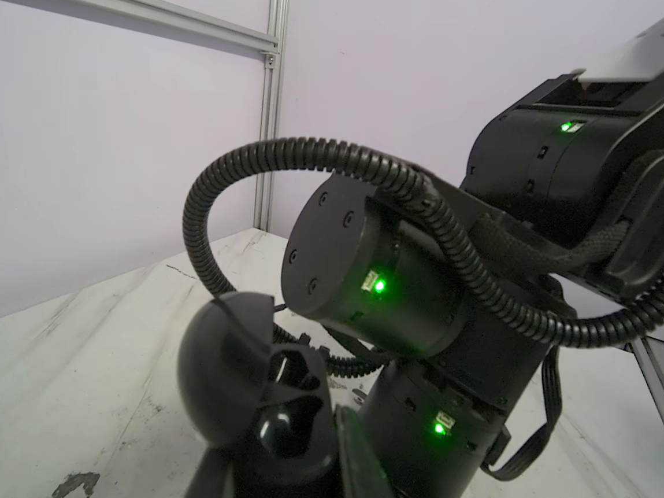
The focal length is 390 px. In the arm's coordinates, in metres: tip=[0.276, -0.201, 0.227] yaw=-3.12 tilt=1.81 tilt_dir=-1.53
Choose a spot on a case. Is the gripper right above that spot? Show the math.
Case: at (226, 349)
Where the gripper would land: (292, 430)
Offset right in the picture: about -0.015 m
Offset up in the picture: about -0.010 m (measured in the arm's xy plane; from this camera angle, the point appears above the landing spot)
Picture right, in the arm's axes = (cos(yaw), sin(yaw)) = (cos(-3.12), sin(-3.12)) = (-1.000, -0.022)
Picture up, in the arm's axes = (-sin(yaw), cos(yaw)) = (0.022, -1.000)
Move = offset right * picture right + offset up * picture up = -0.015 * (-1.000, -0.022) + (-0.010) * (0.022, -1.000) = (0.015, 0.010) m
Goal = tip + move = (0.276, -0.201) + (0.015, 0.010) = (0.291, -0.191) m
Distance to move = sqrt(0.015^2 + 0.010^2) = 0.018 m
Lined up (within 0.02 m)? 0.018 < 0.02, so yes
